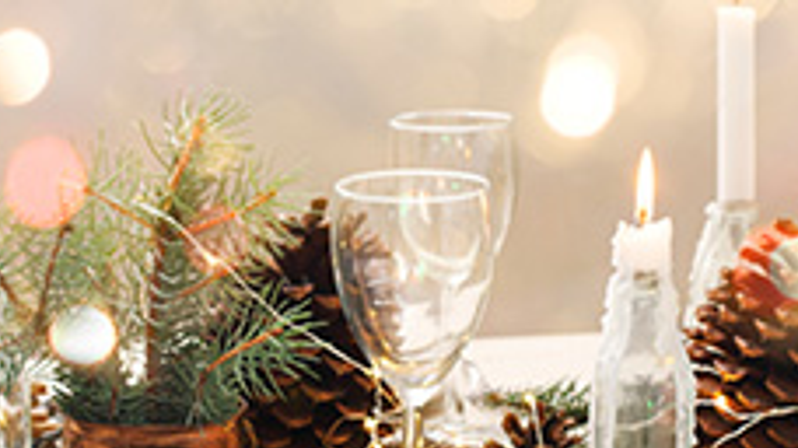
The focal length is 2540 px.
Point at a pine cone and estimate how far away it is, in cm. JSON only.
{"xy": [320, 397], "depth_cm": 260.9}
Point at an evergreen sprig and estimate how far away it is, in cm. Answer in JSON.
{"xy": [145, 278], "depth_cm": 249.3}
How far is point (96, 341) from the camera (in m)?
2.463
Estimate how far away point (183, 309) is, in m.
2.500
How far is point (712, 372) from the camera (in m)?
2.673
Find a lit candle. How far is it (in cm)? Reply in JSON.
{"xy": [645, 229], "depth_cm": 249.0}
